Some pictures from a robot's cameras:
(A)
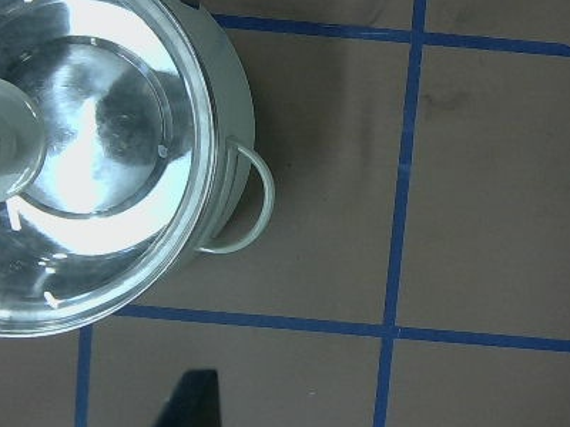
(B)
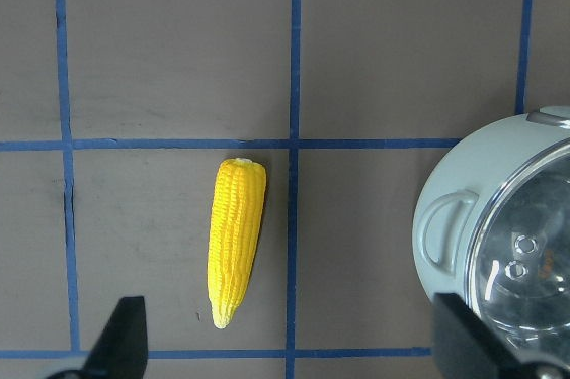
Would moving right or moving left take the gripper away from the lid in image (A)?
Right

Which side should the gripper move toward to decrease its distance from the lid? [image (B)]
Right

